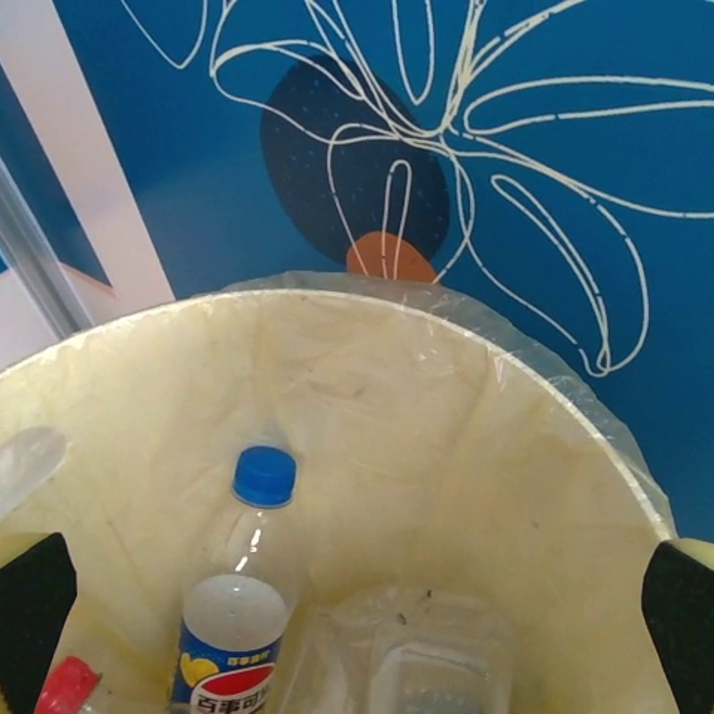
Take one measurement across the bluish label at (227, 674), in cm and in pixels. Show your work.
Physical size ≈ 5.0 cm
Opposite edges: (178, 666), (271, 682)
Apparent size = √((271 − 178)² + (682 − 666)²) = 94 px
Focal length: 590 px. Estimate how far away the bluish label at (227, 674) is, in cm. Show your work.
Distance from the camera = focal length × physical size ÷ apparent size = 590 × 5.0 ÷ 94 = 31.4 cm
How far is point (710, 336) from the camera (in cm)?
20.8
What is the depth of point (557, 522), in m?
0.199
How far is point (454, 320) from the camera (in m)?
0.213
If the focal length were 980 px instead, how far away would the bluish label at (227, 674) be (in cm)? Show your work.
Distance from the camera = focal length × physical size ÷ apparent size = 980 × 5.0 ÷ 94 = 52.1 cm
